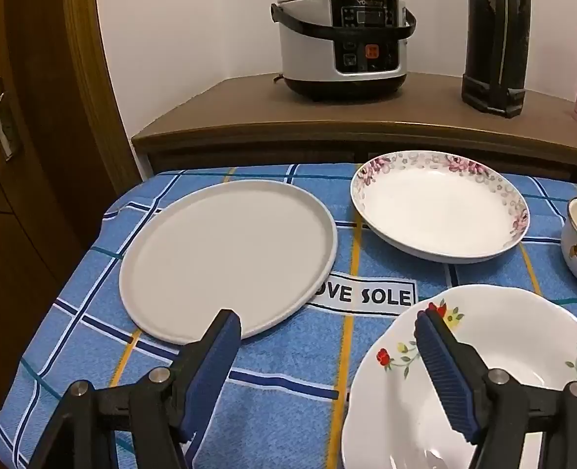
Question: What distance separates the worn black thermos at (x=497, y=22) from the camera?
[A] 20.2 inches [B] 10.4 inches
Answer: B

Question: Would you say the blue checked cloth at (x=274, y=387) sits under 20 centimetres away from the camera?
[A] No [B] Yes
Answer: B

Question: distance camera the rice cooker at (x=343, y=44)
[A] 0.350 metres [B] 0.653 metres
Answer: A

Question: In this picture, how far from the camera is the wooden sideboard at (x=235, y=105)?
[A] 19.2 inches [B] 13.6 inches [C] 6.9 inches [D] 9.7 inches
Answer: A

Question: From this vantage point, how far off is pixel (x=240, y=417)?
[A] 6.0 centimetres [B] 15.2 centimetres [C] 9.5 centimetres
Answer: B

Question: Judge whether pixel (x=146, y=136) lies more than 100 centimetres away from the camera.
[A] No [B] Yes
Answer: A

